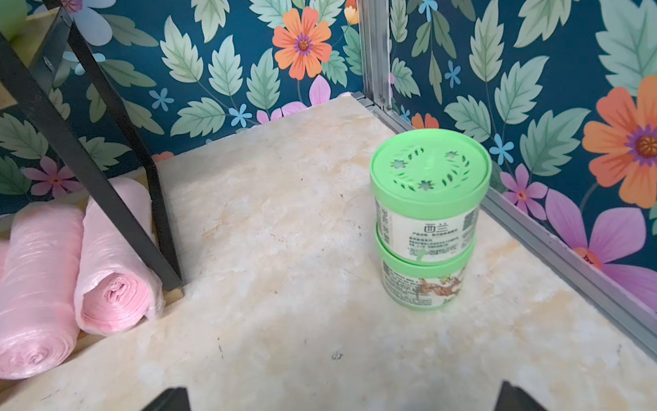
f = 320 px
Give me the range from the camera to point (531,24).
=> I'd say 281 mm.
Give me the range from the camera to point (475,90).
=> I'd say 364 mm.
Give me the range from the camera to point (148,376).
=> I'd say 230 mm.
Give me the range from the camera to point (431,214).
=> I'd say 176 mm.
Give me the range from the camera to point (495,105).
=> I'd say 343 mm.
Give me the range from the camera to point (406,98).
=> I'd say 492 mm.
